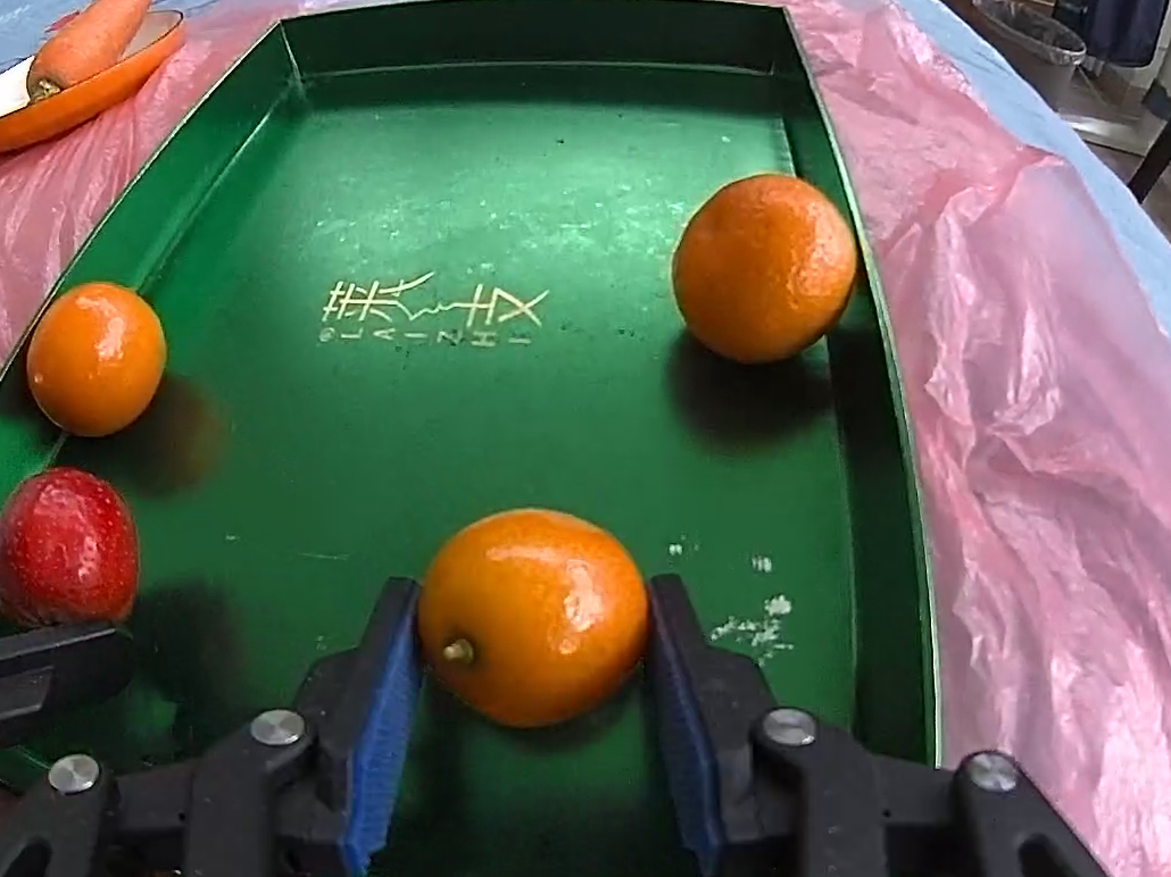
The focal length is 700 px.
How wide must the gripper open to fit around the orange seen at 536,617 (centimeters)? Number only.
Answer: 3.8
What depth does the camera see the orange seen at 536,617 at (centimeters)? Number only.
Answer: 10.2
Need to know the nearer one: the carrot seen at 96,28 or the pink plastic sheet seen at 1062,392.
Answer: pink plastic sheet
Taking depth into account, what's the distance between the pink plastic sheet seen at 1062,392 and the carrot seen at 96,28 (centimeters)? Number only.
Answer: 49.0
